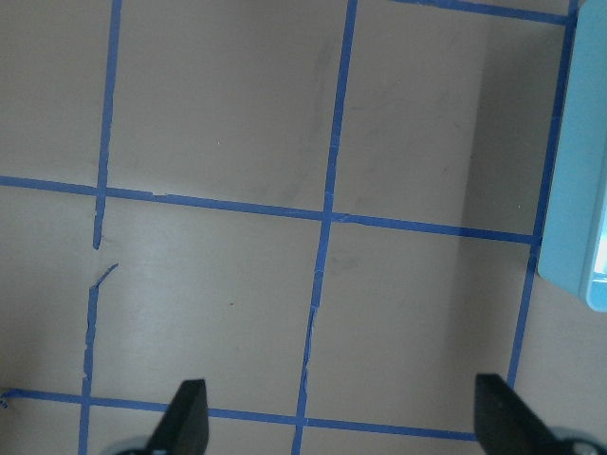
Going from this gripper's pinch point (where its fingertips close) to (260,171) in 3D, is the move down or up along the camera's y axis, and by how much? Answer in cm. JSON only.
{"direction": "up", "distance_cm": 11.9}

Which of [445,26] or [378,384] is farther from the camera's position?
[378,384]

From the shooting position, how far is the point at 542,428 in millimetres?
111

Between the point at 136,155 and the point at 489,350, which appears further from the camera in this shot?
the point at 489,350

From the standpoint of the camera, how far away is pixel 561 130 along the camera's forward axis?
1.566 ft

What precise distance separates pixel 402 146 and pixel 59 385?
471 mm

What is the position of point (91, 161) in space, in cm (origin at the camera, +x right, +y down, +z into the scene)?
(-23.0, -7.1, 47.4)

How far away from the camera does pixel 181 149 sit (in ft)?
1.559

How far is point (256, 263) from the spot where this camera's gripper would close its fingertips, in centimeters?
33.8

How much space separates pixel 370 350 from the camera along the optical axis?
50.6cm

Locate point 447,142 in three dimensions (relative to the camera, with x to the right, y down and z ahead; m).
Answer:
(0.155, -0.093, 0.482)

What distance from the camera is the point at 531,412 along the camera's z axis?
0.119m

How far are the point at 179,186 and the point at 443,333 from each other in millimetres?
339

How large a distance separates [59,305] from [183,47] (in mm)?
313

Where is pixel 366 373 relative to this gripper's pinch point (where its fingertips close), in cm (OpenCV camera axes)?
(5.9, 11.1, 34.9)

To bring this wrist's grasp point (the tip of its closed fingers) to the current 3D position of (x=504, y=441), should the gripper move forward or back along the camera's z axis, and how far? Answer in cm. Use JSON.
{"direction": "back", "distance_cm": 3.7}

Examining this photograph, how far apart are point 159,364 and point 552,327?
1.486ft

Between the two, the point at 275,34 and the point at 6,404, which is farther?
the point at 6,404

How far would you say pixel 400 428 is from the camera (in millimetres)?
518

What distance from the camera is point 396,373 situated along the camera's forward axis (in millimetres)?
510

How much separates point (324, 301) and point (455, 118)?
24.8cm

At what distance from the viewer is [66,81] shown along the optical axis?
1.521ft

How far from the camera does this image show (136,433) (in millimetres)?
510

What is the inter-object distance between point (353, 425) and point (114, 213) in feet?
1.190

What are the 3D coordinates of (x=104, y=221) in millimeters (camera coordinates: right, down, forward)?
(-219, -7, 481)
